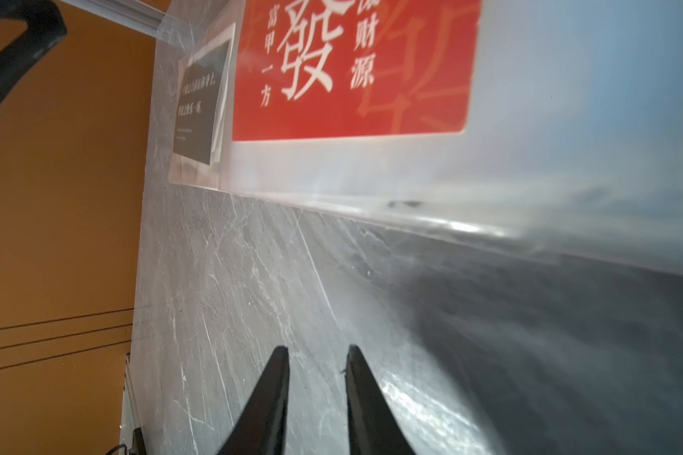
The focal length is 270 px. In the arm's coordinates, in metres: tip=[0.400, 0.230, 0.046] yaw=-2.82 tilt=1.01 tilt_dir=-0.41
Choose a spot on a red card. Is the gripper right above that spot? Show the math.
Red card: pixel (358, 40)
Spot straight below the gripper: (376, 340)
Gap right in the image: about 0.010 m (measured in the arm's xy plane; from this camera angle, the point appears left of the landing spot)
Gap up in the image: about 0.114 m
Image right, in the arm's axes = (cos(yaw), sin(yaw)) = (cos(-2.82), sin(-2.82)) = (-0.949, -0.316)
Image up, in the arm's axes = (-sin(yaw), cos(yaw)) = (0.316, -0.949)
Move = gap right * image right + gap up * image up = 0.010 * (-0.949, -0.316) + 0.114 * (0.316, -0.949) = (0.027, -0.111) m
New position = tip + move = (0.400, 0.230) + (0.027, -0.111) = (0.427, 0.119) m
Distance to move = sqrt(0.027^2 + (-0.111)^2) = 0.114 m
Lined up (within 0.02 m)? 0.114 >= 0.02, so no
